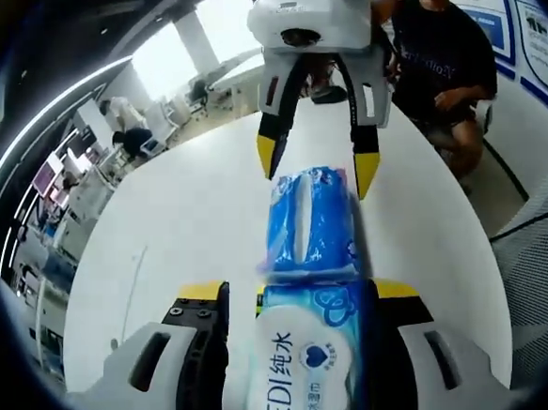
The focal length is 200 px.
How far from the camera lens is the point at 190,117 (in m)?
3.816

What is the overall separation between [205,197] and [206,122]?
3493 millimetres

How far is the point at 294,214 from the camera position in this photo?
0.613ft

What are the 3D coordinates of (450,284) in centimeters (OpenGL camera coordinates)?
(17.0, -8.3, -12.5)

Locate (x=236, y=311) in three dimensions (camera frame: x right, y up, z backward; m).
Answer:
(-0.046, -0.123, -0.205)

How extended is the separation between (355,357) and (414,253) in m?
0.130

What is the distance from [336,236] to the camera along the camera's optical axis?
15.9cm

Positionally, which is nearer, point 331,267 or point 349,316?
point 349,316

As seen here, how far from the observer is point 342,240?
0.516 ft

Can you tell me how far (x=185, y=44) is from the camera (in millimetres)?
3128

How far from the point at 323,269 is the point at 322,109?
40.7 cm

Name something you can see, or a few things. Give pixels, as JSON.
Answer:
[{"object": "seated person", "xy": [444, 64]}]

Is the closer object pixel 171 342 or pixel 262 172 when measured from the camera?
pixel 171 342

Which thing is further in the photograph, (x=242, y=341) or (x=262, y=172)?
(x=262, y=172)

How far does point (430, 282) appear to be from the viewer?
5.46 inches

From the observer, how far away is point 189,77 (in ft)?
12.181

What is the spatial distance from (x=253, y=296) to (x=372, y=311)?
0.535 ft

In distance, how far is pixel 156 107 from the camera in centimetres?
246.8
